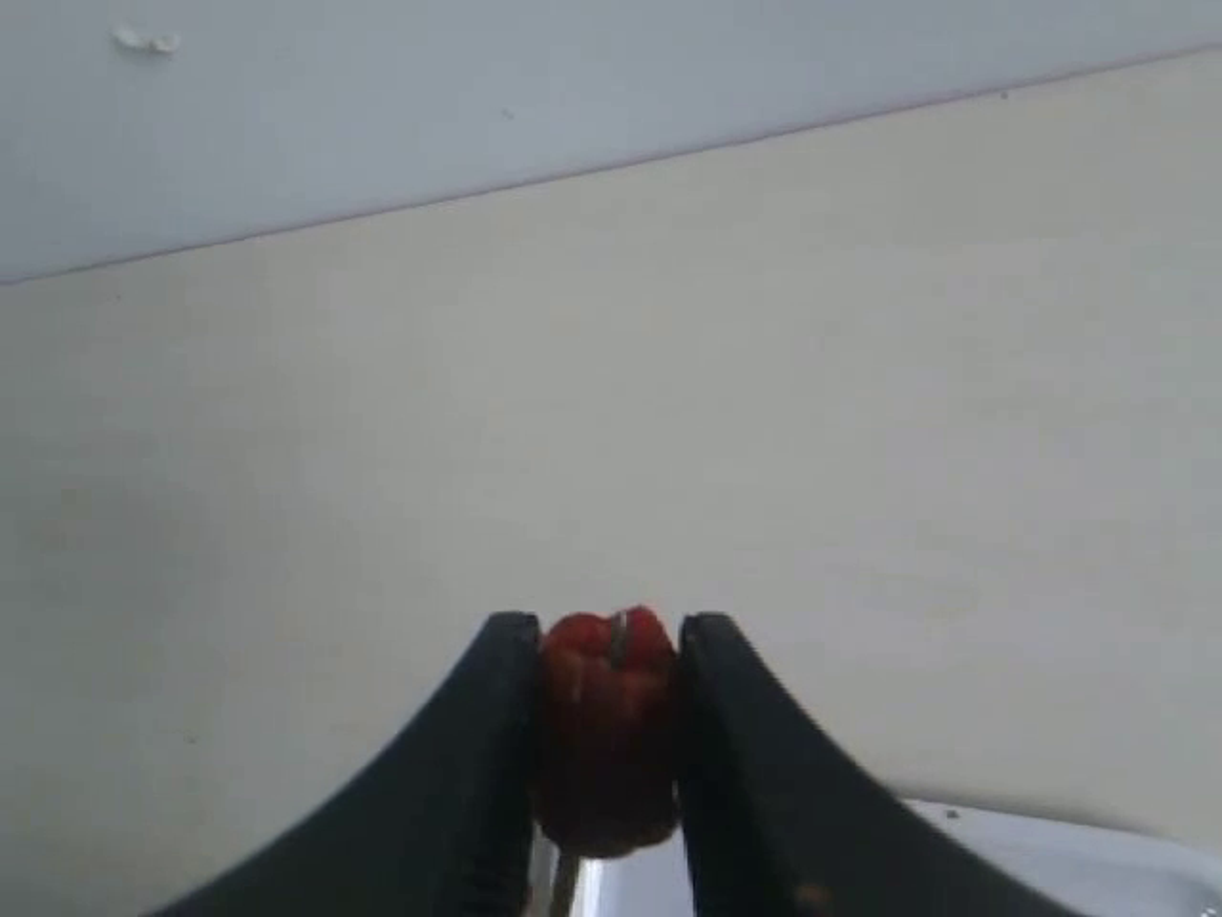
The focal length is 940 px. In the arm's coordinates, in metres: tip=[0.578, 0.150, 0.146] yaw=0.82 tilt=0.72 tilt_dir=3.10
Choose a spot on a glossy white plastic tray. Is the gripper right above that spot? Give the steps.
Glossy white plastic tray: pixel (1110, 874)
Spot straight below the gripper: (603, 671)
Offset right in the image: about 0.050 m
Offset up in the image: about -0.057 m
Image right, in the arm's axes = (cos(yaw), sin(yaw)) = (cos(0.82), sin(0.82)) = (0.682, 0.731)
Image up, in the arm's axes = (-sin(yaw), cos(yaw)) = (-0.731, 0.682)
Move = offset right * image right + offset up * image up = 0.050 * (0.682, 0.731) + (-0.057) * (-0.731, 0.682) = (0.076, -0.002) m
Target = tip + move = (0.578, 0.150) + (0.076, -0.002) = (0.654, 0.148) m
Length of the move = sqrt(0.076^2 + (-0.002)^2) = 0.076 m
Lined up (within 0.02 m)? 0.076 >= 0.02, so no
